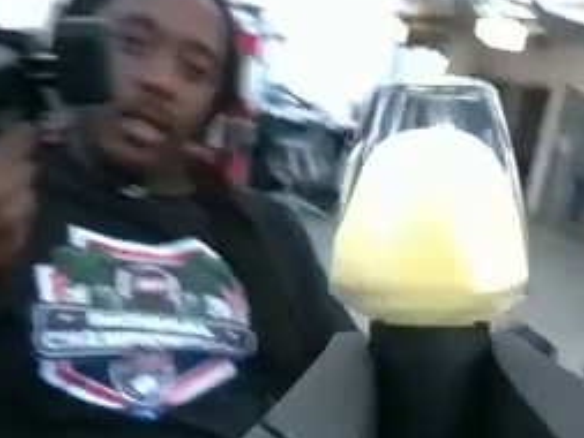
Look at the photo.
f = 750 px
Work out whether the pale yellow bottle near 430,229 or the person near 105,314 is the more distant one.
the person
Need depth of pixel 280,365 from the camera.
25.9 in
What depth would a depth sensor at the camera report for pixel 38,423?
23.0 in
